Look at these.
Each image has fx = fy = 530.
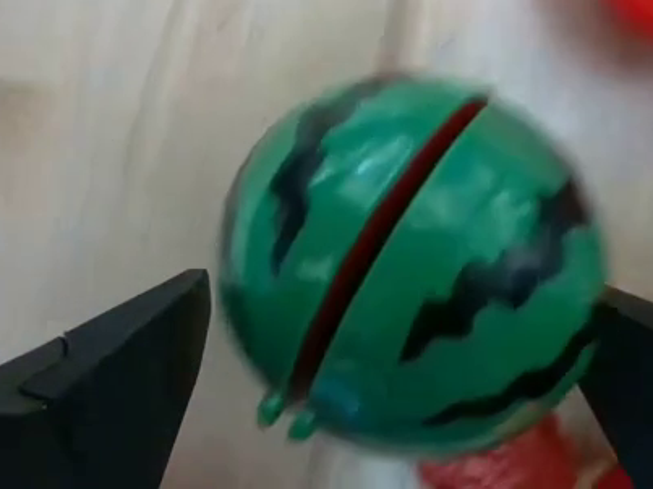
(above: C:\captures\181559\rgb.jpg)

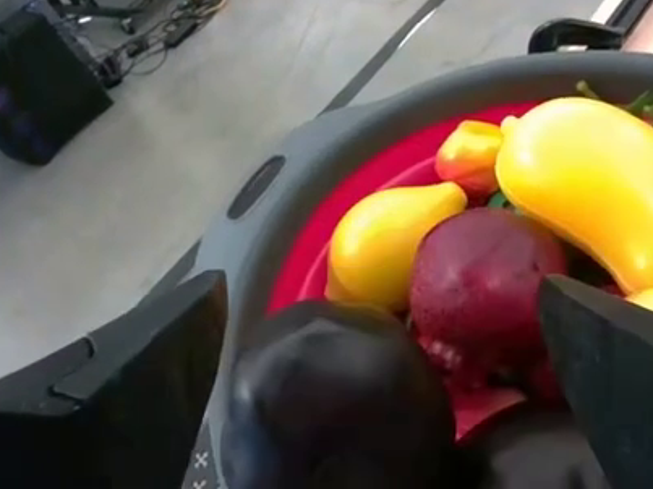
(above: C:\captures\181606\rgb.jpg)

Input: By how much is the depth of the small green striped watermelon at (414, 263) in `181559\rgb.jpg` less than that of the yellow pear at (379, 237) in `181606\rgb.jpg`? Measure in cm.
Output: 11.4 cm.
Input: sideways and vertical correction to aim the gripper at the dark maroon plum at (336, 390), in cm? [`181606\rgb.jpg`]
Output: Left by 1.0 cm, then down by 2.0 cm.
